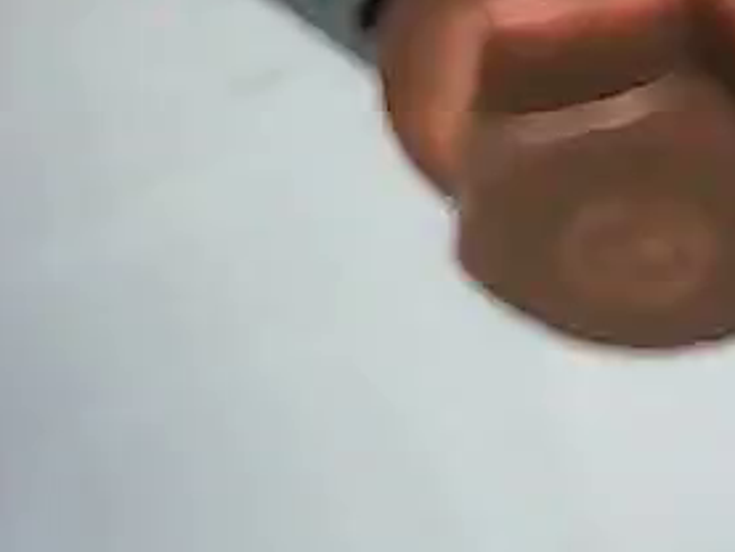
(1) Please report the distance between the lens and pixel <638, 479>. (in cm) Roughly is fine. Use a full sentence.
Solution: Pixel <638, 479> lies at roughly 30 cm from the camera.
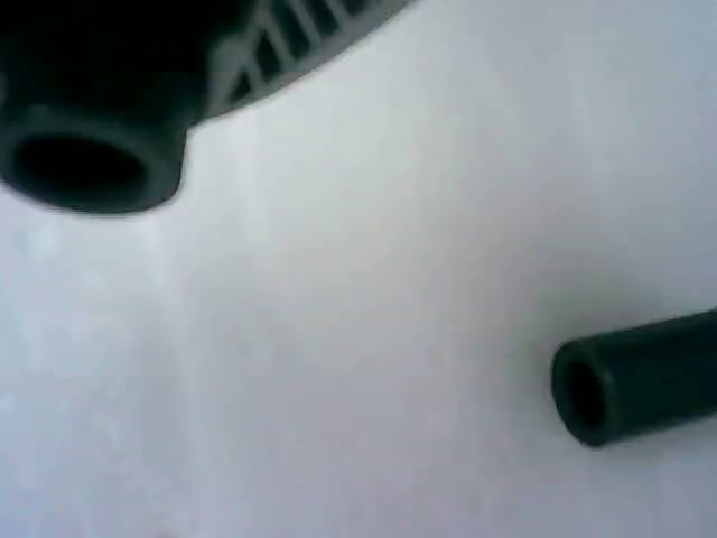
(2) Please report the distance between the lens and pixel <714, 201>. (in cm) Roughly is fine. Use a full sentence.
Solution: Pixel <714, 201> lies at roughly 18 cm from the camera.
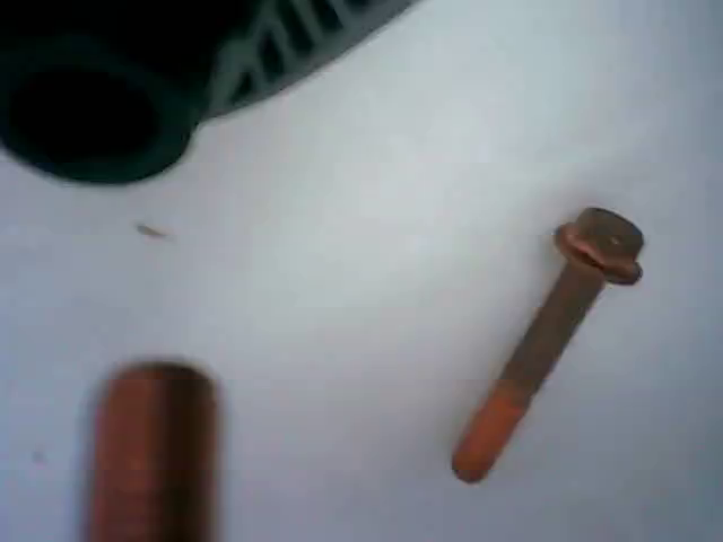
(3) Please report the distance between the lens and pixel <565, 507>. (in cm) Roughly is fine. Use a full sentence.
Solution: Pixel <565, 507> lies at roughly 21 cm from the camera.
